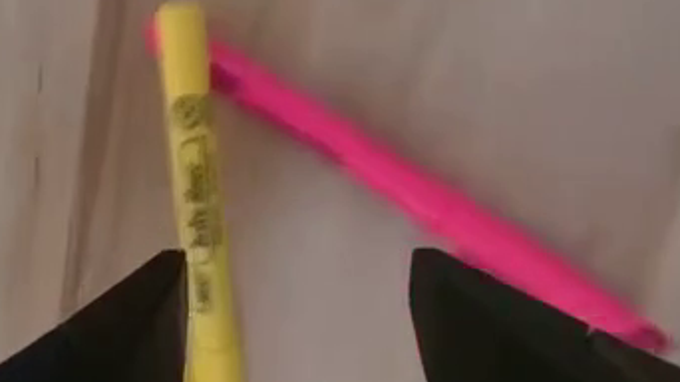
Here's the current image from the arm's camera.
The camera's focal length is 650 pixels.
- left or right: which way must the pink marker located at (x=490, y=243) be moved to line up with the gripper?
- left
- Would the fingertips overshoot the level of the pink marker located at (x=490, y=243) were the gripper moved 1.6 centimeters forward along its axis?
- no
